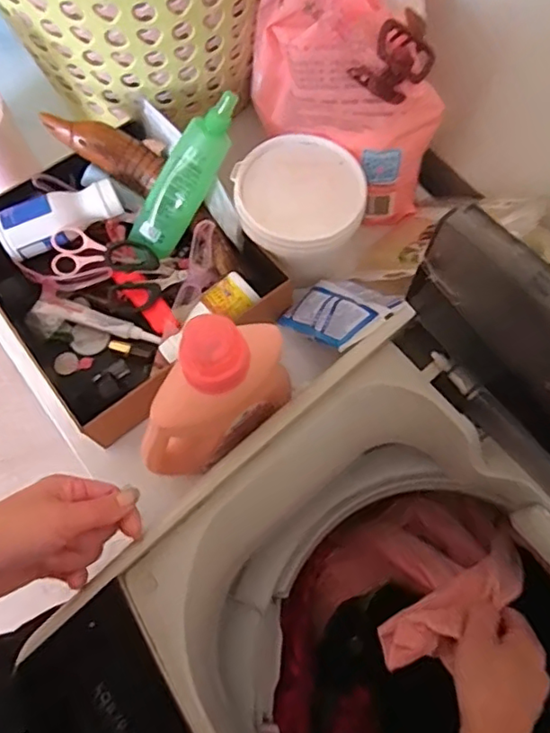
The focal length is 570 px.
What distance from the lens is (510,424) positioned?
0.483 m

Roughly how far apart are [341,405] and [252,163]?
27.0 cm

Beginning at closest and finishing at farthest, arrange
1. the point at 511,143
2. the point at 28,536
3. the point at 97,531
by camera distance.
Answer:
the point at 28,536 < the point at 97,531 < the point at 511,143

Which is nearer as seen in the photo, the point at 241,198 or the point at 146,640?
the point at 146,640

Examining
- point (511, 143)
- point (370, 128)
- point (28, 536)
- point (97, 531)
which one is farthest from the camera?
point (511, 143)

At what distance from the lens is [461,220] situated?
10.83 inches

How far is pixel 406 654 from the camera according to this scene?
1.645 ft

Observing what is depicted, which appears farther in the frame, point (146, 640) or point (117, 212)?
point (117, 212)

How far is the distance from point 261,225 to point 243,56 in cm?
22.2

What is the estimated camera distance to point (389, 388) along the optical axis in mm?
475

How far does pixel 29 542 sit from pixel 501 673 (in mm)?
360

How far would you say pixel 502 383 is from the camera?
47.2 cm

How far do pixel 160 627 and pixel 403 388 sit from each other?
25.8cm

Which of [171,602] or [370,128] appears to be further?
[370,128]

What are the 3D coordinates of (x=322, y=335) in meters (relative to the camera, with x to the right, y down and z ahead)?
(0.046, -0.031, 0.556)

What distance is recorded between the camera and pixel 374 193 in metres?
0.597

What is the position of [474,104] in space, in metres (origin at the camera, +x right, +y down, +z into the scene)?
(0.216, -0.283, 0.588)

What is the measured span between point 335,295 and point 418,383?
13.9cm

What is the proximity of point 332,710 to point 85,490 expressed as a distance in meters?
0.430

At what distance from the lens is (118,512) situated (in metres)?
0.444

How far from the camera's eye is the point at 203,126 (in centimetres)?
52.9

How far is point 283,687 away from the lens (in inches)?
23.42

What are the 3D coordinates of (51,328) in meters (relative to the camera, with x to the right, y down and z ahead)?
(-0.237, -0.042, 0.612)
